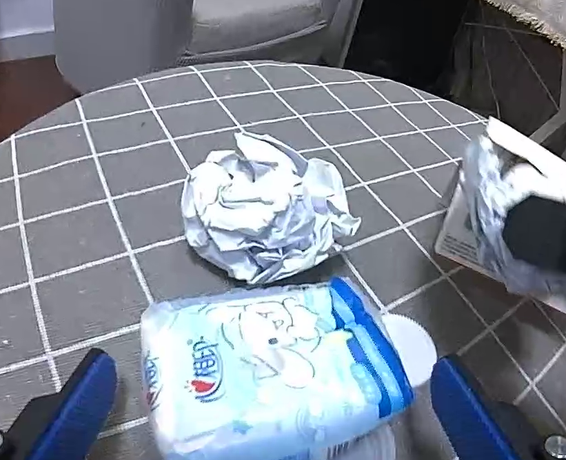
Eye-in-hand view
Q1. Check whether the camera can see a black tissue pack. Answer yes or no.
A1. no

Q2. Estimate the distance that separates the spot at (225, 134) and the spot at (414, 108). Report lengths in cm.
A2. 15.1 cm

Q3. Quick one: depth of the spot at (79, 434) (cm)?
A3. 8.3 cm

Q4. How far away does the blue-and-white tissue pack @ (274, 376) sit from the point where this was shot (cm)?
A4. 11.0 cm

